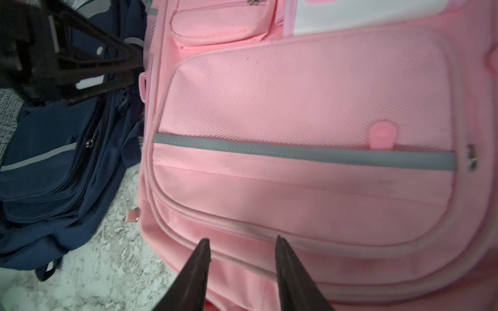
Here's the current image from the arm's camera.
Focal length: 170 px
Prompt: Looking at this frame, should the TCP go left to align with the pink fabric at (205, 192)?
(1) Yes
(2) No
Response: 1

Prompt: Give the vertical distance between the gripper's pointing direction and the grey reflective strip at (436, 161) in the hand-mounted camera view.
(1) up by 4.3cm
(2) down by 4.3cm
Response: 1

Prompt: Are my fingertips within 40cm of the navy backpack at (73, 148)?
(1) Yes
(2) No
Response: 1

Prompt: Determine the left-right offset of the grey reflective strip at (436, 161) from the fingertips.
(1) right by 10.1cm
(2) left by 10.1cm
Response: 1

